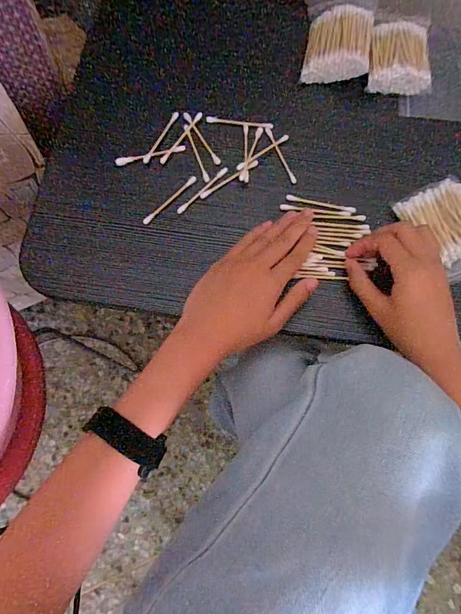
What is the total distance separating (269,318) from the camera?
323mm

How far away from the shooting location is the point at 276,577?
0.789 ft

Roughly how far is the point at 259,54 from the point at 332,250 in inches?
9.61

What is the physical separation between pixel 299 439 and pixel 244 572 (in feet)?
0.33

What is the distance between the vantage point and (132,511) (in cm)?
72.8

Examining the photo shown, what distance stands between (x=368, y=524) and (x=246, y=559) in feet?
0.30

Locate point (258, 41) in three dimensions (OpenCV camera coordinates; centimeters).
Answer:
(3.2, -28.6, 43.5)

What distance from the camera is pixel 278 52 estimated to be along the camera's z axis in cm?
43.9

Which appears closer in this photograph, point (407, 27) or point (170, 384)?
point (170, 384)

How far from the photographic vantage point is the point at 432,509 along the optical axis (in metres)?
0.25

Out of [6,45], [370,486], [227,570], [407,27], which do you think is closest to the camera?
[370,486]

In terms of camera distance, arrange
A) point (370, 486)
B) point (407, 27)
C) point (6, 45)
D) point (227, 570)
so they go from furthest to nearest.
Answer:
point (407, 27)
point (6, 45)
point (227, 570)
point (370, 486)

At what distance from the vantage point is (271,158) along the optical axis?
39.4cm

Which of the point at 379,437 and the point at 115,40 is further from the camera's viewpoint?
the point at 115,40

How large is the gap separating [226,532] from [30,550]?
137 mm

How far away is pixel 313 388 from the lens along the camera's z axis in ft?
0.92

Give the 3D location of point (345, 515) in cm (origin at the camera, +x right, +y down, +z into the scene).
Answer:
(7.7, 14.0, 23.4)

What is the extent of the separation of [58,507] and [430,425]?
0.871 feet

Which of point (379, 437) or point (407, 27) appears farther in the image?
point (407, 27)

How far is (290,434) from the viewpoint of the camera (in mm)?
278

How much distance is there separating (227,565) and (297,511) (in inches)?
2.81

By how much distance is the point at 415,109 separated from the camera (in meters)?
0.41

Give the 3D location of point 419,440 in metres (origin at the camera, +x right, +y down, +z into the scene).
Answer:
(0.127, 0.090, 0.238)
